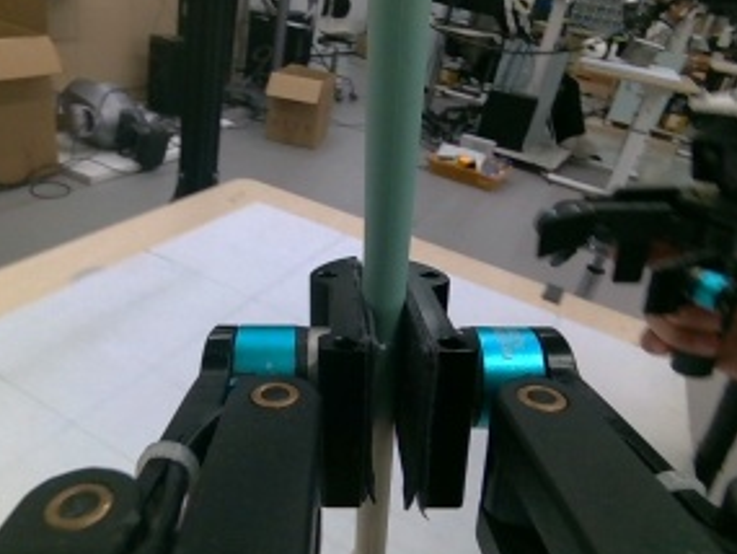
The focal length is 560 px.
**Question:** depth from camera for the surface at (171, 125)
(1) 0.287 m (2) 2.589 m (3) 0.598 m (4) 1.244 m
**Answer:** 2

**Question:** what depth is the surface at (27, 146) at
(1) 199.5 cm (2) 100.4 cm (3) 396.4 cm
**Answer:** 1

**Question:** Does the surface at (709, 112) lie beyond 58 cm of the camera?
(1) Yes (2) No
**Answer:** 2

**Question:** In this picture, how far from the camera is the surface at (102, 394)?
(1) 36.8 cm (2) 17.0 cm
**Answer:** 1

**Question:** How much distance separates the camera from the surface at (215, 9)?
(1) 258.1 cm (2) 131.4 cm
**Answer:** 2

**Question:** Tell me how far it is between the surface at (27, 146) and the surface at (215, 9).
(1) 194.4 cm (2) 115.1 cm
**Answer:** 2

